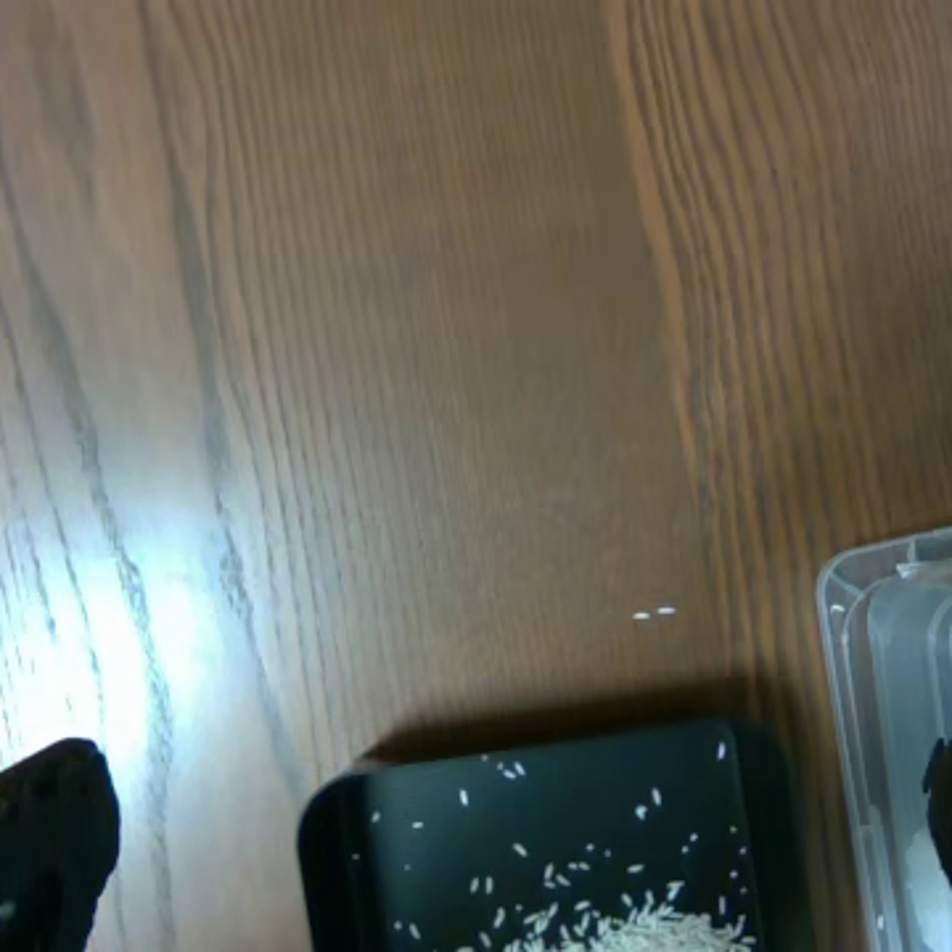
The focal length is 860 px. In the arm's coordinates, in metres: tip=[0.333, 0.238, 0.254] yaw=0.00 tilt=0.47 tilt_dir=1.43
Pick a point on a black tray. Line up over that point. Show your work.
Black tray: at (559, 797)
Spot straight below the gripper: (466, 565)
Gap right in the picture ≈ 0.040 m
Gap up in the picture ≈ -0.096 m
Picture right, in the arm's axes = (cos(yaw), sin(yaw)) = (cos(0.00), sin(0.00)) = (1.000, 0.000)
Picture up, in the arm's axes = (-sin(yaw), cos(yaw)) = (0.000, 1.000)
Move = gap right × picture right + gap up × picture up = 0.040 × (1.000, 0.000) + (-0.096) × (0.000, 1.000) = (0.040, -0.096) m
Goal = tip + move = (0.333, 0.238) + (0.040, -0.096) = (0.373, 0.142) m
Length of the move = √(0.040² + (-0.096)²) = 0.104 m
Lined up already (within 0.02 m)? 0.104 ≥ 0.02, so no
